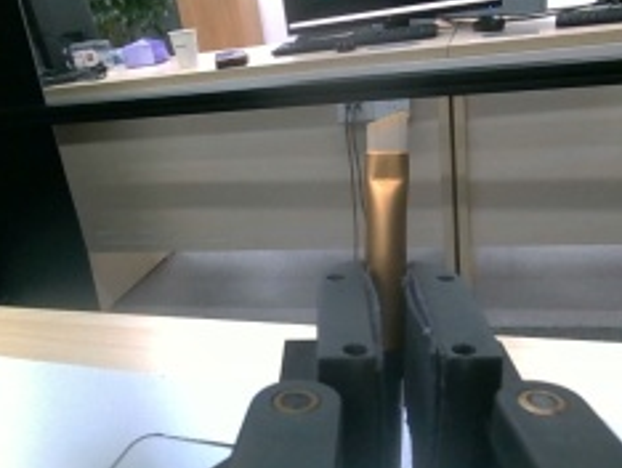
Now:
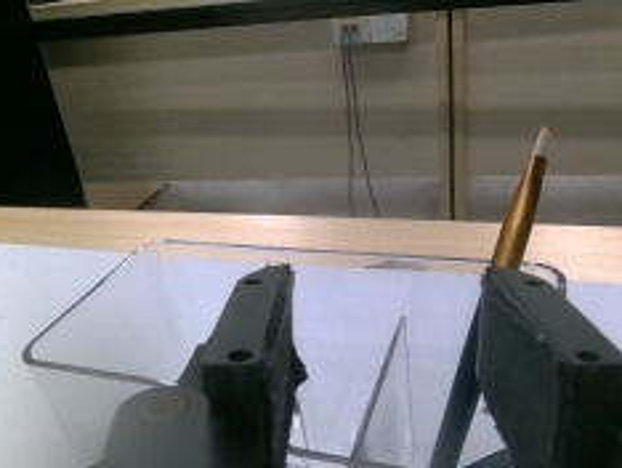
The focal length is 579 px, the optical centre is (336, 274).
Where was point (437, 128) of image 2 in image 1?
[441, 201]
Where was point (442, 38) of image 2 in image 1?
[444, 115]
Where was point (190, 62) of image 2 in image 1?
[198, 138]
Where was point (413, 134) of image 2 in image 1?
[417, 206]
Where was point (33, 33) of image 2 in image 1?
[47, 116]
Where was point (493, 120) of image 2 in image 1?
[496, 193]
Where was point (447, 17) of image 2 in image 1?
[448, 96]
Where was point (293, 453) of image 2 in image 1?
out of view
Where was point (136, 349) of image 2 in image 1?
out of view
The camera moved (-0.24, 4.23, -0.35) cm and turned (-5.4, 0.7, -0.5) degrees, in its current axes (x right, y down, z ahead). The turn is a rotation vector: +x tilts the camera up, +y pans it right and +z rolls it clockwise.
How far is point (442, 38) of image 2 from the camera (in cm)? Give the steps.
Match in image 1: (444, 115)
Lens distortion: small
With the camera's turn undone = (444, 115) rotated by (5.4, -0.7, 0.5) degrees = (442, 56)
Disparity in y = 56 − 38 = 18 px
Pixels from centre = 56 − 274 = -218 px
Depth = (focal length × move down − pixels from centre × move ahead) / disparity = (579 × 4.23 − (-218) × (-0.35)) / 18 = (2449.17 − 76.3) / 18 = 2372.87 / 18 = 131.8 cm
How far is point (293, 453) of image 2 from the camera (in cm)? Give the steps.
Match in image 1: out of view, so can't triangulate
Depth ≈ 12.3 cm
